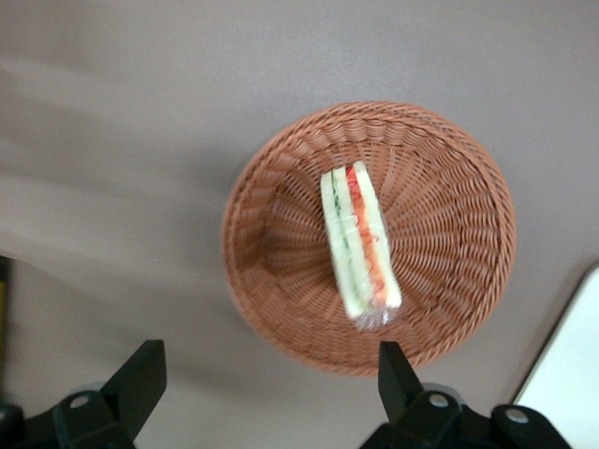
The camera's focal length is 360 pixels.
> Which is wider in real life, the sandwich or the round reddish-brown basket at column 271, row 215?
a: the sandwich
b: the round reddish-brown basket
b
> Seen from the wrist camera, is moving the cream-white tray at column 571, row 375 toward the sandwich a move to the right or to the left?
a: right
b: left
b
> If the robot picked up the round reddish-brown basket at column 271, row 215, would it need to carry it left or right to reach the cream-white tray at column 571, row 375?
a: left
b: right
b
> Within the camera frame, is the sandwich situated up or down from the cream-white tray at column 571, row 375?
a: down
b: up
b
